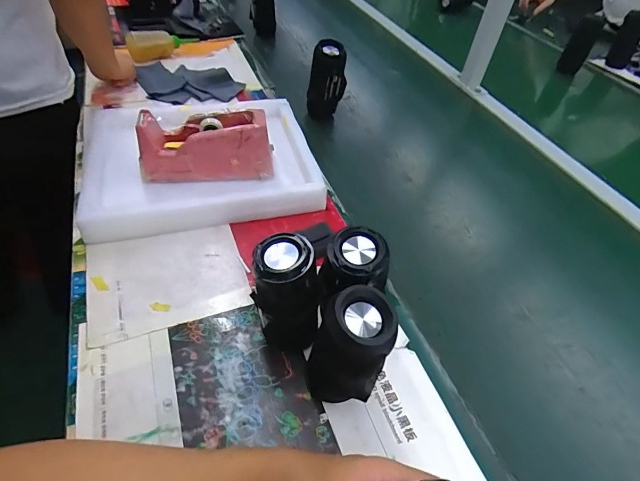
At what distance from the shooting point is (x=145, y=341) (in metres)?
0.449

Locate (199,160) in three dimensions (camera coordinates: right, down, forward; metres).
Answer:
(-0.186, -0.123, 0.589)

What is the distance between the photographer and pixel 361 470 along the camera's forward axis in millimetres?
291

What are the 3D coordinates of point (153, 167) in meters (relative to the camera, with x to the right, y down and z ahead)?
(-0.252, -0.110, 0.578)

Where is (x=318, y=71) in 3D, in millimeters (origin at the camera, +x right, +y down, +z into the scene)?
(-3, -339, 769)

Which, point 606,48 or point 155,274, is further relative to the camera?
point 606,48

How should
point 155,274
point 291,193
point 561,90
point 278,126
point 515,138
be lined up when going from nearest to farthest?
1. point 155,274
2. point 291,193
3. point 278,126
4. point 515,138
5. point 561,90

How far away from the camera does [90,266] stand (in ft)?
1.687

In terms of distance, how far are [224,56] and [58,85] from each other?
41.9cm

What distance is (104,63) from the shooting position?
80.1 cm

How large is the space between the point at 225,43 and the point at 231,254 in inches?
30.16

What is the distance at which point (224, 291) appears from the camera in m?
0.504

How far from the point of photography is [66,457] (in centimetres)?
31.4

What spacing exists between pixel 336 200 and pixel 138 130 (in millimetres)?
316

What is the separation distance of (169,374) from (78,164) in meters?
0.430

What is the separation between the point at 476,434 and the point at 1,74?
89.2cm

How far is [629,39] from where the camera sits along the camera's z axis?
1.195 metres

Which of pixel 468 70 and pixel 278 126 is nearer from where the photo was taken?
pixel 278 126

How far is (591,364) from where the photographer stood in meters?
0.489

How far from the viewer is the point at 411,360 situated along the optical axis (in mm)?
457

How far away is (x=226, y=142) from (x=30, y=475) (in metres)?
0.437

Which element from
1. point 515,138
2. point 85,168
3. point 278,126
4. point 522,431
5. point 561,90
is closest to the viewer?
point 522,431

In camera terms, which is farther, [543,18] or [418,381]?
[543,18]
